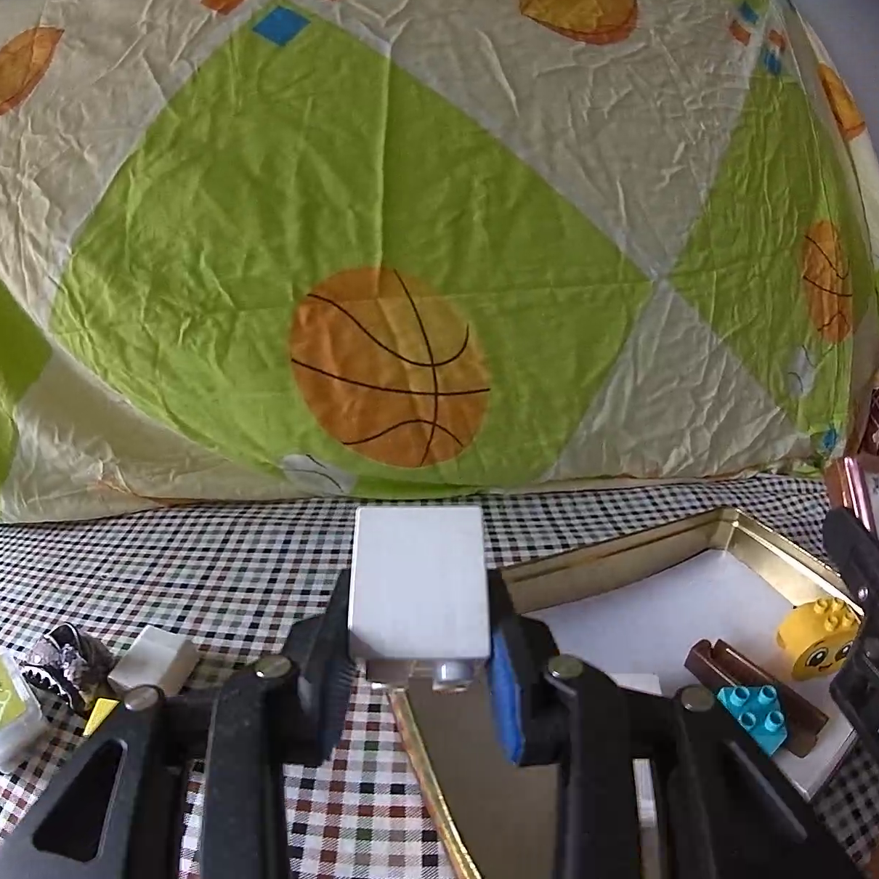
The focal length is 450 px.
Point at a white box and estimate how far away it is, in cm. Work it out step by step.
Pixel: (417, 580)
Endpoints: (349, 598), (488, 598)
Size in pixels = 488 - 349 = 139 px
Physical size ~ 3.1 cm
Distance = focal length * physical size / size in pixels = 450 * 3.1 / 139 = 10.0 cm
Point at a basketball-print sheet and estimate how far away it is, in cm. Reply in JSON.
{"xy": [390, 264], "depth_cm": 30.4}
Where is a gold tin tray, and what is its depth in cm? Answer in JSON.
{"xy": [768, 537], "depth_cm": 25.8}
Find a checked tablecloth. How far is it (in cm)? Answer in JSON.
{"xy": [141, 556], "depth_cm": 32.7}
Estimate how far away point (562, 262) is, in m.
0.318
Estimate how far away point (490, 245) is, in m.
0.307
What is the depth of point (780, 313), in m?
0.354
